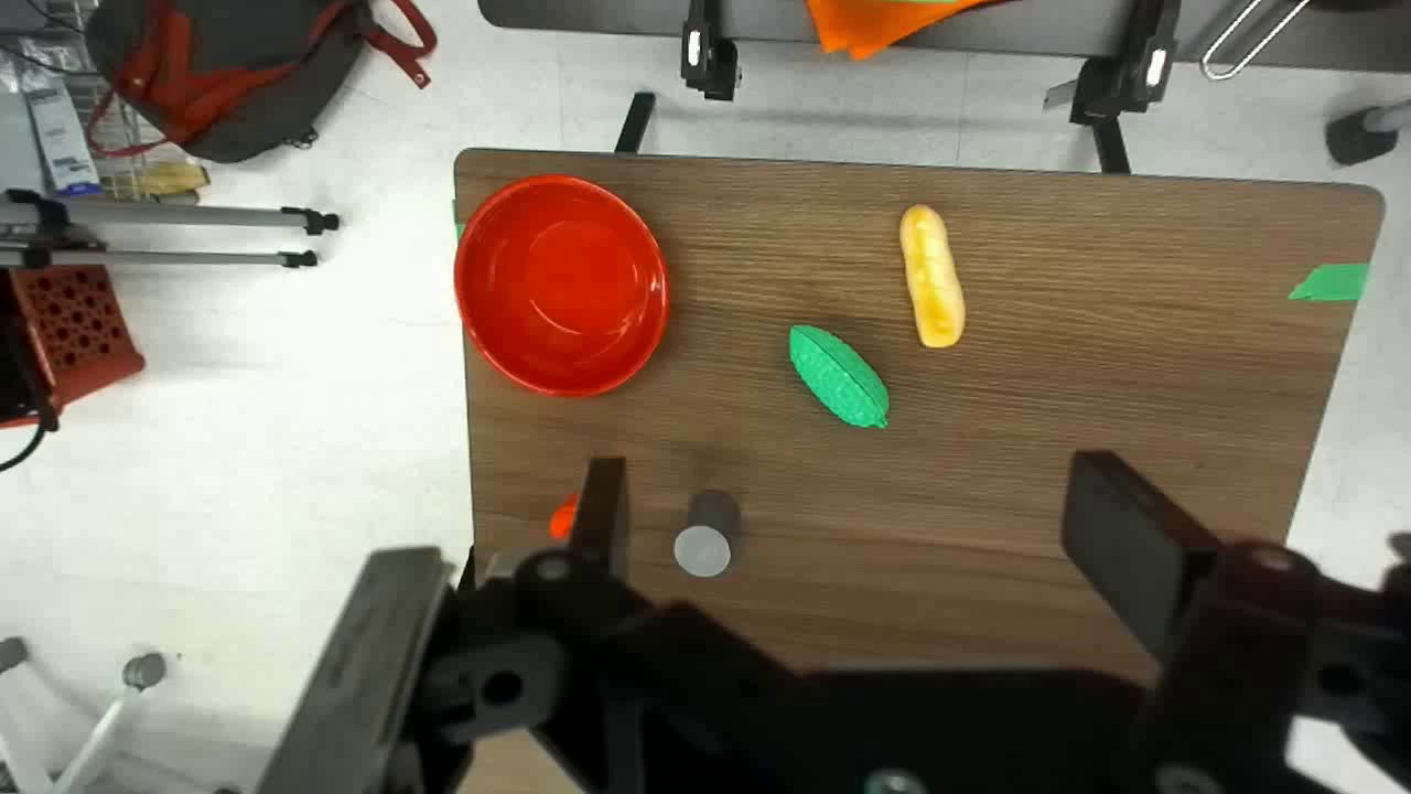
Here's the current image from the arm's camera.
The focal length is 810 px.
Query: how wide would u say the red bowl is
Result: 6.1 in
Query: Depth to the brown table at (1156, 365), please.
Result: 22.5 in
